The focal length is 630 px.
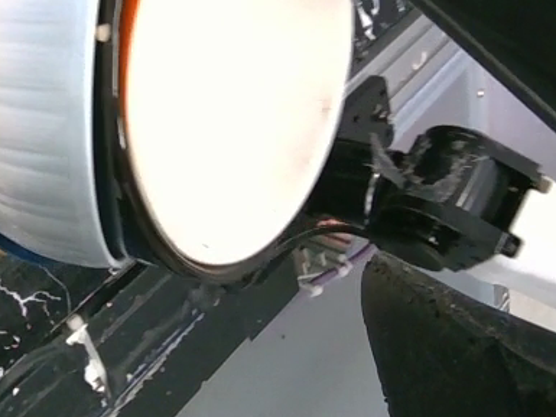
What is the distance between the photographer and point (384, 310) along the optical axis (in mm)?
138

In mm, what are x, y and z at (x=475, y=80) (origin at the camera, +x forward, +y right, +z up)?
(689, 205, 136)

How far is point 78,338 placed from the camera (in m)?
0.356

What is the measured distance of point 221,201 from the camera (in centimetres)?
18.2

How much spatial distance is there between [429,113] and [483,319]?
54.8 cm

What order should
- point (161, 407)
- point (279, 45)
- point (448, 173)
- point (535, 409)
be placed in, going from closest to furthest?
point (535, 409) → point (279, 45) → point (448, 173) → point (161, 407)

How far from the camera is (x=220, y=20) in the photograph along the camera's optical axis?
0.167 metres

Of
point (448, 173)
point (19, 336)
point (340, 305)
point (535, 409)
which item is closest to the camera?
point (535, 409)

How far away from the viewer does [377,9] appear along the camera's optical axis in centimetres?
51.2

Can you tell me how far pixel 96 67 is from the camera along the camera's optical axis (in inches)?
5.32

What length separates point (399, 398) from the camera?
0.129m

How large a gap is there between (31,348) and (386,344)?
0.255m

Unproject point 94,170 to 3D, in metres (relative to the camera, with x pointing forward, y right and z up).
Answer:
(0.143, -0.043, 0.009)

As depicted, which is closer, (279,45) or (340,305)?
(279,45)

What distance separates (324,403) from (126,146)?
51.8 cm

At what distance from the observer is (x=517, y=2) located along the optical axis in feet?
0.470

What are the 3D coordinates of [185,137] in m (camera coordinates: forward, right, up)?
(0.162, -0.024, 0.019)

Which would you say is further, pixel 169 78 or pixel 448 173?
pixel 448 173

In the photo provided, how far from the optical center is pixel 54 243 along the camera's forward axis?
0.521 ft

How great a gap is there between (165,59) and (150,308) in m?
0.272

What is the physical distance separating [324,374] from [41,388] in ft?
1.031

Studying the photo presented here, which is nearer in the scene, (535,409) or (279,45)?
(535,409)

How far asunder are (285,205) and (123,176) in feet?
0.256
